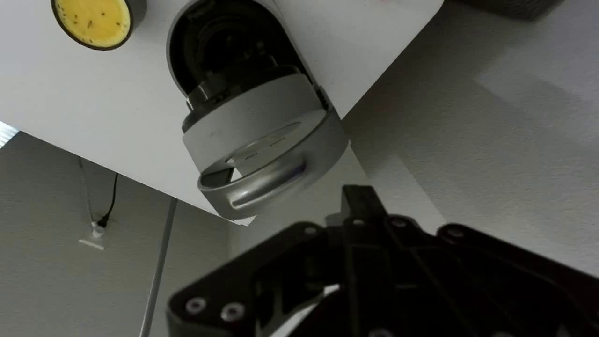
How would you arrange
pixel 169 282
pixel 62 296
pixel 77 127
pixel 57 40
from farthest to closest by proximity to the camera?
pixel 169 282
pixel 62 296
pixel 77 127
pixel 57 40

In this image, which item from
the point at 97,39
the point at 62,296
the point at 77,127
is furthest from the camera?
the point at 62,296

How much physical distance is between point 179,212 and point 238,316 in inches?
46.26

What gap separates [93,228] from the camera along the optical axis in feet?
3.261

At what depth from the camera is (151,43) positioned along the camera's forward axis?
539 millimetres

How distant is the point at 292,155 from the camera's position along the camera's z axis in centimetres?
19.7

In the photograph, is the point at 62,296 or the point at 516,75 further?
the point at 62,296

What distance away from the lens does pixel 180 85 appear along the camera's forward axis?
0.300 metres

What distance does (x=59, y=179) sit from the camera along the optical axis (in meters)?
1.019

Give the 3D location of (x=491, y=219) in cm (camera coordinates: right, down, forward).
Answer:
(32.8, 8.4, 58.9)

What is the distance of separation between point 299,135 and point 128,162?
1.823 ft

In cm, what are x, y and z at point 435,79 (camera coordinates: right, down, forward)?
(33.3, -22.2, 84.2)

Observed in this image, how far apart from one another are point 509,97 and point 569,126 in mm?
135

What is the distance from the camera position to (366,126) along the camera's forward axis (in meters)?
1.003

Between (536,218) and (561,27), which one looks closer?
(536,218)

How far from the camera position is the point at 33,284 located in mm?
830

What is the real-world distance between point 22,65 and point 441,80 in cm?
82.3

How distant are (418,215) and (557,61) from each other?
0.370 meters

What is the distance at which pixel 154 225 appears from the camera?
1114mm

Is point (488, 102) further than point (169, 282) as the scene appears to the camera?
No

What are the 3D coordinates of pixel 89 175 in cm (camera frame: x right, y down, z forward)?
(-65.8, 1.7, 107.8)

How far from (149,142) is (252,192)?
0.511 m

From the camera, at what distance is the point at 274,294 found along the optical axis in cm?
10.2
